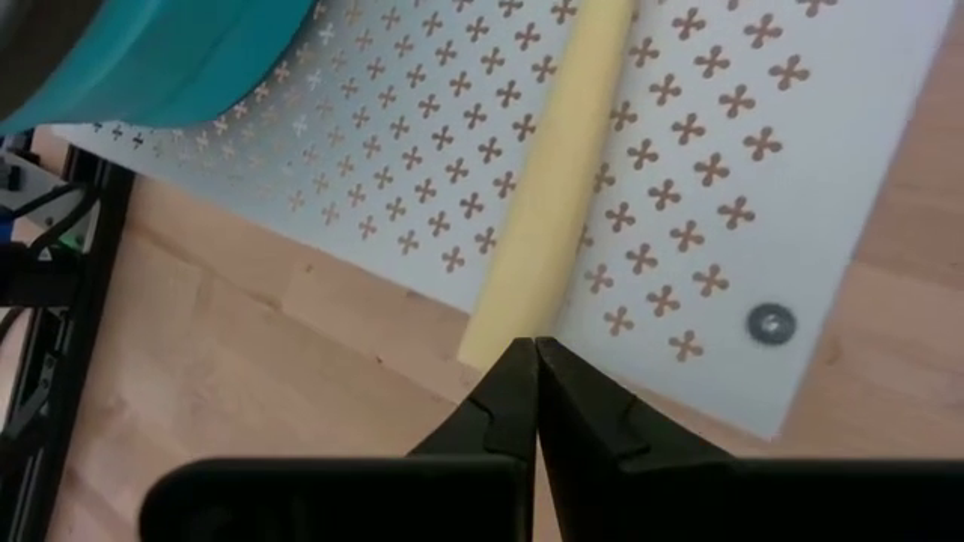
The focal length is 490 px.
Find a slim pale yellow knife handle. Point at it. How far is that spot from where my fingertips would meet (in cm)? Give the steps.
Where the fingertips would meet: at (531, 356), depth ≈ 10.9 cm
Slim pale yellow knife handle: at (550, 196), depth ≈ 11.6 cm
Ahead = object depth - fingertip depth = 11.6 - 10.9 = 0.7 cm
Right of the fingertips ≈ 0.5 cm
Down from the fingertips ≈ -3.7 cm
Distance = √(ahead² + right² + down²) = √(0.7² + 0.5² + (-3.7)²) = 3.8 cm
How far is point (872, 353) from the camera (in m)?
0.207
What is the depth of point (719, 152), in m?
0.111
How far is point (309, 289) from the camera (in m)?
0.342
